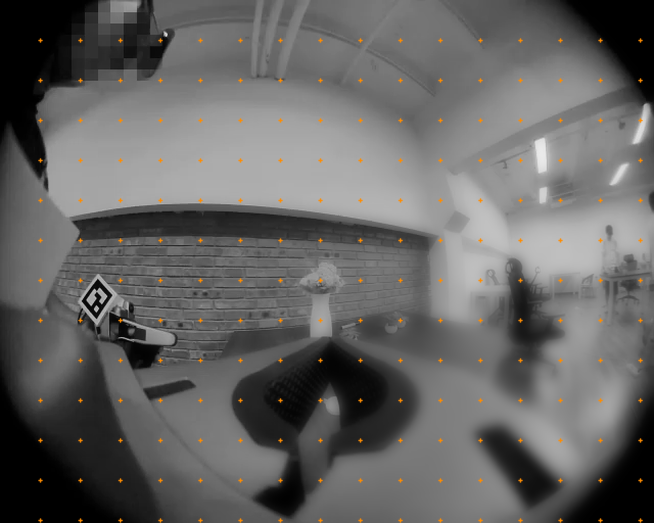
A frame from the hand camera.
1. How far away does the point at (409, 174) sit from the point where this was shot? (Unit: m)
Approximately 1.283 m.
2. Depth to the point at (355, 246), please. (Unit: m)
Looks like 1.105 m.
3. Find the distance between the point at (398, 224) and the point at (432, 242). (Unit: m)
They're about 0.608 m apart.
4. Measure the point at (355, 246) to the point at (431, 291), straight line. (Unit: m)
About 0.989 m, straight-line.
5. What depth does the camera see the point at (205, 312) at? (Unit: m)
The point at (205, 312) sits about 0.696 m away.
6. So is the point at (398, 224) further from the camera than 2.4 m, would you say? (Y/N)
N.
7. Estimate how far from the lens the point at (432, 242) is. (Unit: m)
Maybe 1.410 m.
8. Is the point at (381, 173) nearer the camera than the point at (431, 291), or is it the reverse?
The point at (381, 173), I think.
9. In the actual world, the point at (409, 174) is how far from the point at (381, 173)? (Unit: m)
About 0.399 m, straight-line.
